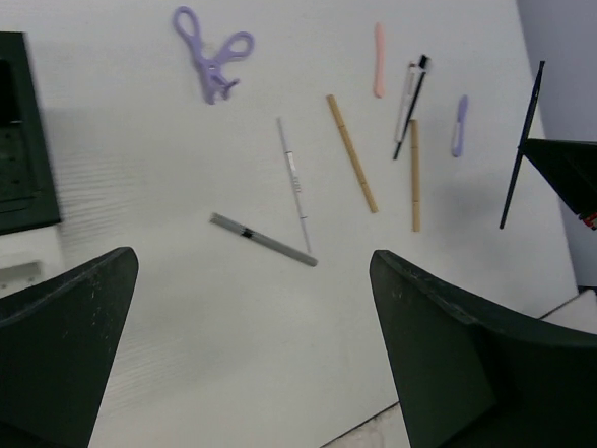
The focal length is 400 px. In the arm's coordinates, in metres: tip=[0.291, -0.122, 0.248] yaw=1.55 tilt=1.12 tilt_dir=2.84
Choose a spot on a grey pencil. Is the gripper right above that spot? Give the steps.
Grey pencil: at (262, 240)
Going straight down, the gripper lands at: (134, 265)
Error right in the picture ≈ 0.123 m
Error up in the picture ≈ 0.027 m
Picture right, in the arm's axes = (cos(yaw), sin(yaw)) = (cos(1.55), sin(1.55)) = (0.021, 1.000)
Picture up, in the arm's axes = (-sin(yaw), cos(yaw)) = (-1.000, 0.021)
Move = error right × picture right + error up × picture up = 0.123 × (0.021, 1.000) + 0.027 × (-1.000, 0.021) = (-0.024, 0.124) m
Goal = tip + move = (0.291, -0.122) + (-0.024, 0.124) = (0.267, 0.002) m
Distance to move = √((-0.024)² + 0.124²) = 0.126 m
Lined up (within 0.02 m)? 0.126 ≥ 0.02, so no
